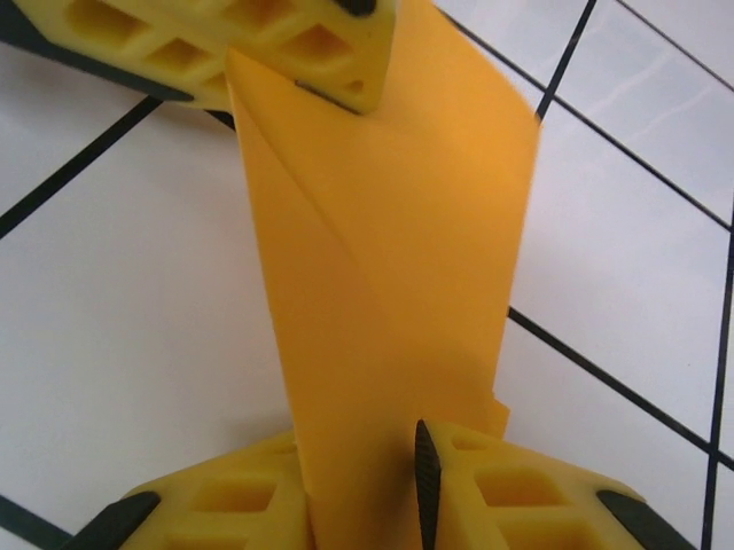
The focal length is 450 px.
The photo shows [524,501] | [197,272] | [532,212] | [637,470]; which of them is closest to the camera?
[524,501]

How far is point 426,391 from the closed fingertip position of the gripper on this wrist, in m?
0.02

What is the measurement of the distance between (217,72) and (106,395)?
0.07 m

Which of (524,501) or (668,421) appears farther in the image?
(668,421)

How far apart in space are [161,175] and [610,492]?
0.381ft

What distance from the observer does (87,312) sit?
0.324 ft

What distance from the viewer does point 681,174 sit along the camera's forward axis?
19.4 cm

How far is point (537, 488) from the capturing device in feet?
0.23

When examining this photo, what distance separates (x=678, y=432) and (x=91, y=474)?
0.533 ft

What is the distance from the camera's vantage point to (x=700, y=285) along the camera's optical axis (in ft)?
0.56

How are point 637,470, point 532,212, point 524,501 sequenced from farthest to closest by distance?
point 532,212
point 637,470
point 524,501

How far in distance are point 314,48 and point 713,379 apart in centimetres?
16.9

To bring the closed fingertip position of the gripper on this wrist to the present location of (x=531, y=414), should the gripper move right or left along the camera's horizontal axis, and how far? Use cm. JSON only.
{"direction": "right", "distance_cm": 4.4}

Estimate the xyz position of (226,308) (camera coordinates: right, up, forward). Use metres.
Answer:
(-0.034, -0.007, 0.109)

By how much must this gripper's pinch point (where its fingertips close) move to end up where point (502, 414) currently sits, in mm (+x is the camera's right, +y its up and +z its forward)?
(35, -2, 30)

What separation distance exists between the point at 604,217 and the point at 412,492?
0.13 m

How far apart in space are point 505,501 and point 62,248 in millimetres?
105

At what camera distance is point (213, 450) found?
0.10m

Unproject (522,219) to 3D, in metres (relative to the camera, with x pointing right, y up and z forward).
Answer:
(0.052, 0.020, 0.151)

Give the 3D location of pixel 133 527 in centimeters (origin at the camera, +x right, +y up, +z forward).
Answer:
(-3.0, -3.2, 5.8)

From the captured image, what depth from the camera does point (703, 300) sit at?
0.554 feet

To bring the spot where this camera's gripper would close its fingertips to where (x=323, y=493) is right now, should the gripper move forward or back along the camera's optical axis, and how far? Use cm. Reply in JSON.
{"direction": "back", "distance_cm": 2.1}

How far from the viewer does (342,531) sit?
7.4cm

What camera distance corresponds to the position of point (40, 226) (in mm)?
102

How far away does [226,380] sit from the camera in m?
0.10

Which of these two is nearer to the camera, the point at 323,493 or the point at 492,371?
the point at 323,493

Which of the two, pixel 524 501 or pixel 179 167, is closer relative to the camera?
pixel 524 501
